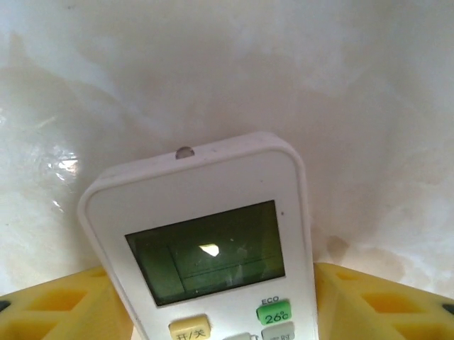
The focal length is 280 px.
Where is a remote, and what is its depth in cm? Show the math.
Position in the image: (206, 234)
Edge pixels: (96, 252), (309, 234)
Apparent size = √((309 - 96)² + (252 - 234)²) = 214 px
True size ≈ 5.5 cm
Distance = focal length × true size / apparent size = 280 × 5.5 / 214 = 7.2 cm
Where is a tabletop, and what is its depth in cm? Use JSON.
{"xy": [227, 78], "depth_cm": 7.2}
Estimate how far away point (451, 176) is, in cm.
9.1
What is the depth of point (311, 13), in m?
0.067
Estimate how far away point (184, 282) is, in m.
0.076
